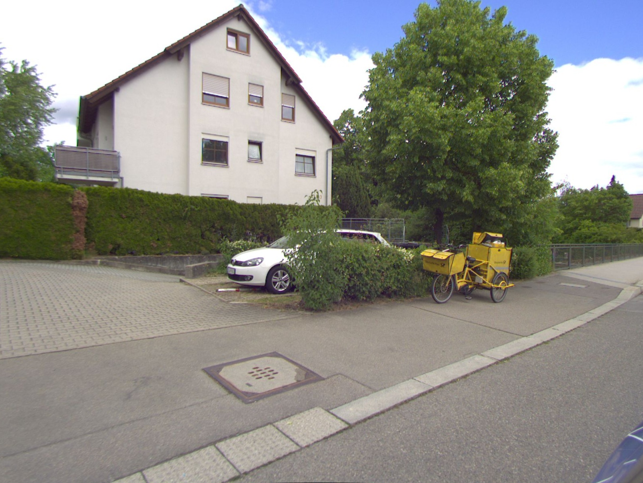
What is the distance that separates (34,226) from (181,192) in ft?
21.4

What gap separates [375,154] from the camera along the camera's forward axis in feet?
40.9

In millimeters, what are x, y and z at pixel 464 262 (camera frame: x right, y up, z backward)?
(3271, -463, -9152)

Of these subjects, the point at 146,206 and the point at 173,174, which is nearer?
the point at 146,206

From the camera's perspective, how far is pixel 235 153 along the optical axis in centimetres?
1911

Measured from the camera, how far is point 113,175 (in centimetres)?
1622

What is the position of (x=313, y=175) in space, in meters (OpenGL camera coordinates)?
(-0.45, 3.47, -21.90)

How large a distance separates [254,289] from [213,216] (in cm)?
774

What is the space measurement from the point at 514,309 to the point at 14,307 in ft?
29.4

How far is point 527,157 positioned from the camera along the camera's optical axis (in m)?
10.5

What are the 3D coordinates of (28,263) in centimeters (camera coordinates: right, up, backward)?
(-876, -62, -1192)

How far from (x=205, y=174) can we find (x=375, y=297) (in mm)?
12988

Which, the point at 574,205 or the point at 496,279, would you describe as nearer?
the point at 496,279

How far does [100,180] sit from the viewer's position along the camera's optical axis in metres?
16.1

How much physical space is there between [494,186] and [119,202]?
12.4m

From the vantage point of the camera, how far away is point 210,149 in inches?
733

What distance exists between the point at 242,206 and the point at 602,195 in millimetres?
55414

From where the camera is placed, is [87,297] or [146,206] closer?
[87,297]

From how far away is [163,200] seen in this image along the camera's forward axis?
15.2 m

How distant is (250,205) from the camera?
17.2 meters

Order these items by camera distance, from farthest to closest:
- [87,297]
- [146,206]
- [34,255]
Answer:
[146,206]
[34,255]
[87,297]

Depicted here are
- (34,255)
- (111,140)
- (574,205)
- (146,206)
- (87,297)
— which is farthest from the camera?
(574,205)

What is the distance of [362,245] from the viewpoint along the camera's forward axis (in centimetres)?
745
